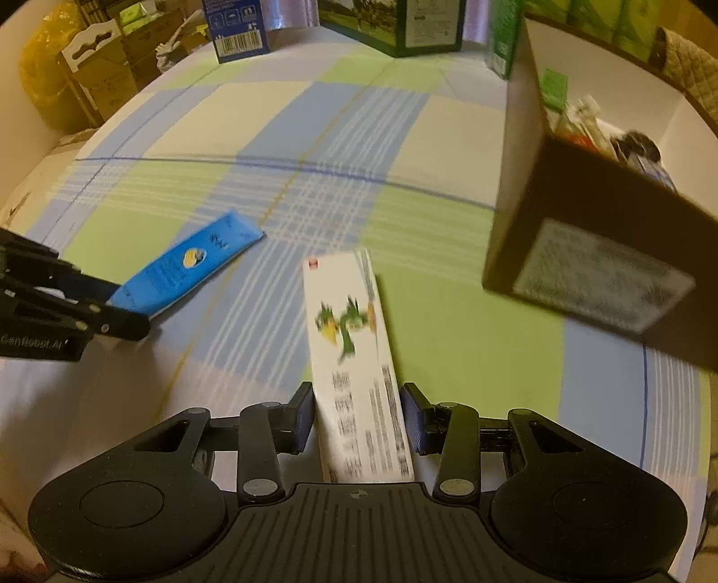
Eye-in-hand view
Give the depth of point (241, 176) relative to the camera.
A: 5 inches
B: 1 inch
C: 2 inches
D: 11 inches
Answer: D: 11 inches
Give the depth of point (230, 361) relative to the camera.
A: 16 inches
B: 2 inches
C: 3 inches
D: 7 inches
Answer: D: 7 inches
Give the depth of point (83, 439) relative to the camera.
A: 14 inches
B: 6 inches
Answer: B: 6 inches
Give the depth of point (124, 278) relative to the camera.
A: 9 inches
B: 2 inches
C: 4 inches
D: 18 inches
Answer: A: 9 inches
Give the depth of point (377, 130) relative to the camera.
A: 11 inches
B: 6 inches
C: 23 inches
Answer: A: 11 inches
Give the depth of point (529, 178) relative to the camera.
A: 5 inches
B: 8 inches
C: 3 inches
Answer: A: 5 inches
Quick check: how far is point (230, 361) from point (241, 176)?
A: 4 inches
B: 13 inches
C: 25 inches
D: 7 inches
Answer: D: 7 inches
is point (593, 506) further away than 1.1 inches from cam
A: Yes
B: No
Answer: A: Yes
